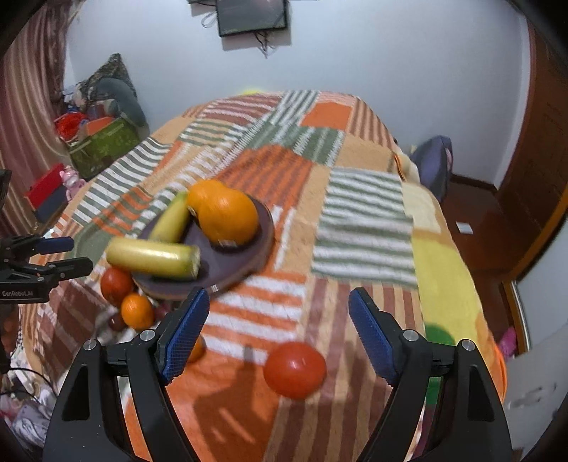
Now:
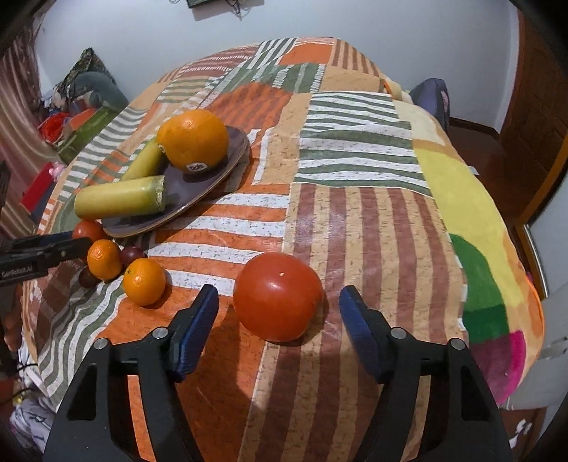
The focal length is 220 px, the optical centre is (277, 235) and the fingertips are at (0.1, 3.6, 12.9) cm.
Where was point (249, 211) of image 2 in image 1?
[272, 296]
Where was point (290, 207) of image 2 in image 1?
[306, 297]
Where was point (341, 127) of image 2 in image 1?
[353, 219]
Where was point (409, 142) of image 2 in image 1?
[409, 236]
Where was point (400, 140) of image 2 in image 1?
[402, 235]
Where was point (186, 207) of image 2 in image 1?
[221, 287]
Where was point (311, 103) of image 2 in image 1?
[330, 184]
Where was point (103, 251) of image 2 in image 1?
[139, 308]
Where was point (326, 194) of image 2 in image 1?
[335, 288]
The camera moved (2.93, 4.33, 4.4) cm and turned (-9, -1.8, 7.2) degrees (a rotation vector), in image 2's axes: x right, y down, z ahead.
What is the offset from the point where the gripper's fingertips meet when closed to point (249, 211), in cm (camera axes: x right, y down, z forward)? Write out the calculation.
In image 1: (272, 296)
Lens distortion: small
With the camera's turn undone = (272, 296) rotated by (9, 1.8, -7.2) degrees = (284, 260)
Disparity in y = 260 − 211 = 49 px
Pixels from centre = 260 − 235 = 25 px
Depth = (focal length × move down − pixels from centre × move ahead) ÷ disparity = (220 × 4.33 − 25 × 4.4) ÷ 49 = (952.6 − 110) ÷ 49 = 842.6 ÷ 49 = 17.2 cm
Right of the camera = (x − centre x) × depth ÷ focal length = (249 − 277) × 17.2 ÷ 220 = -2.2 cm
Down from the camera = (y − centre y) × depth ÷ focal length = (211 − 235) × 17.2 ÷ 220 = -1.9 cm
Offset = (right, down, depth) − fingertips = (-2.2, -1.9, 17.2) − (0.1, 3.6, 12.9) = (-2.3, -5.5, 4.3) cm
Between the fingers? no
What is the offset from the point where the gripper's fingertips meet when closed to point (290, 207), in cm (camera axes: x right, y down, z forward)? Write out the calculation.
In image 1: (306, 297)
Lens distortion: small
With the camera's turn undone = (306, 297) rotated by (9, 1.8, -7.2) degrees = (317, 257)
Disparity in y = 257 − 207 = 50 px
Pixels from centre = 257 − 235 = 22 px
Depth = (focal length × move down − pixels from centre × move ahead) ÷ disparity = (220 × 4.33 − 22 × 4.4) ÷ 50 = (952.6 − 96.8) ÷ 50 = 855.8 ÷ 50 = 17.1 cm
Right of the camera = (x − centre x) × depth ÷ focal length = (290 − 277) × 17.1 ÷ 220 = 1.0 cm
Down from the camera = (y − centre y) × depth ÷ focal length = (207 − 235) × 17.1 ÷ 220 = -2.2 cm
Offset = (right, down, depth) − fingertips = (1.0, -2.2, 17.1) − (0.1, 3.6, 12.9) = (0.9, -5.8, 4.2) cm
Between the fingers? no
